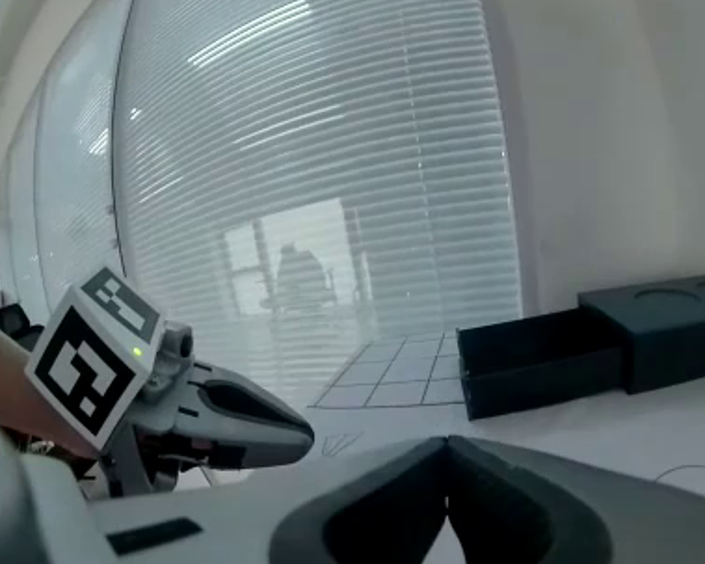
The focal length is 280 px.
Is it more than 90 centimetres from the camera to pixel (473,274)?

nope

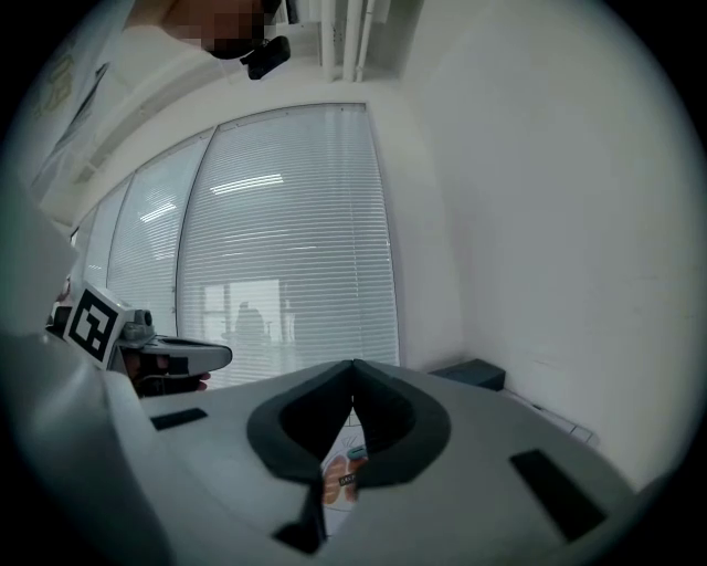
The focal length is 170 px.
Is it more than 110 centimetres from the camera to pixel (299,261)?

nope

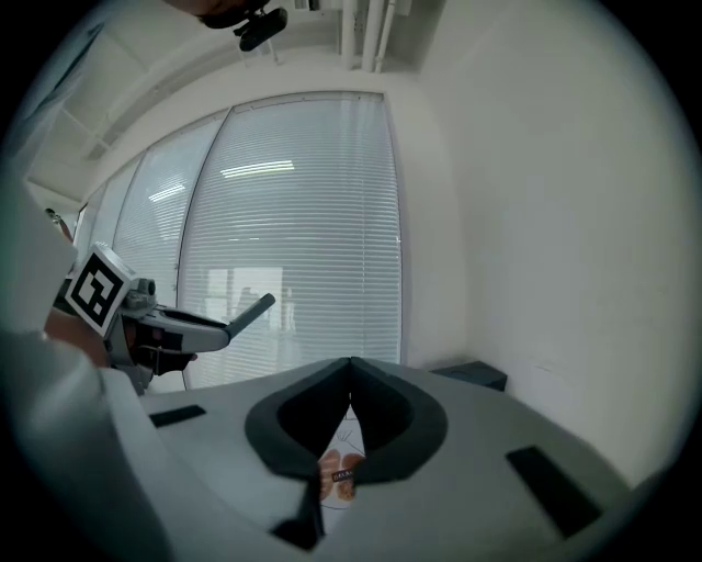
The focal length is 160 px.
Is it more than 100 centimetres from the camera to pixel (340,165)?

nope

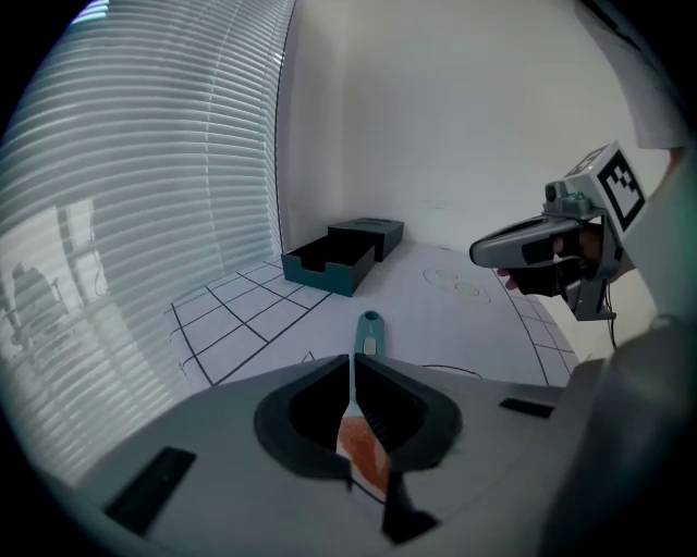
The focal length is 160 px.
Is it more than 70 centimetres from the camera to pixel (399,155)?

nope

